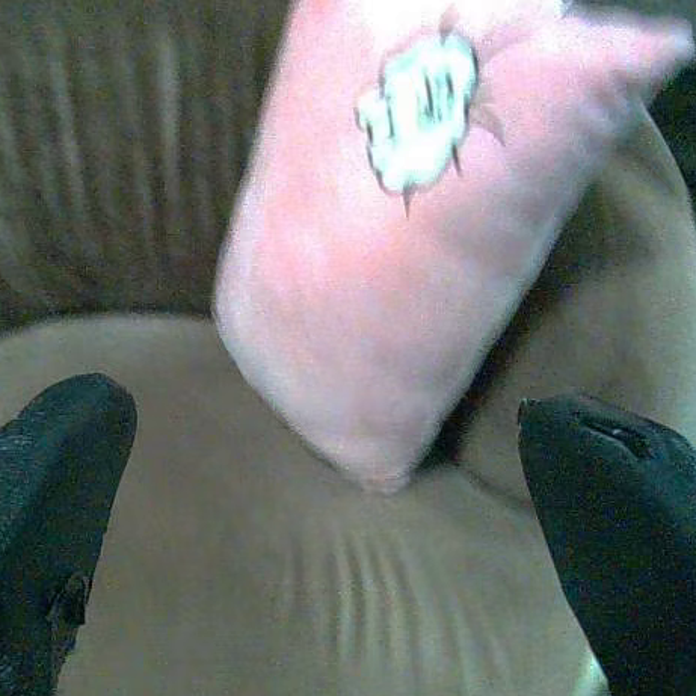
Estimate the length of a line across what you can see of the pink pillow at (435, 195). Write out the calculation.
Physical size ≈ 23.2 cm
Edges: (272, 86), (540, 266)
Size in pixels = √((540 − 272)² + (266 − 86)²) = 323 px
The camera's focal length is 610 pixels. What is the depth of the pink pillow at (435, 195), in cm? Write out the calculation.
Depth = focal length × physical size ÷ size in pixels = 610 × 23.2 ÷ 323 = 43.8 cm
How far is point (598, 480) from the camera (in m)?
0.08
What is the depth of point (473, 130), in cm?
33.9
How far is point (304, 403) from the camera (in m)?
0.52
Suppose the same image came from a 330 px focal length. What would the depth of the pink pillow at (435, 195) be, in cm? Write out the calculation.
Depth = focal length × physical size ÷ size in pixels = 330 × 23.2 ÷ 323 = 23.7 cm
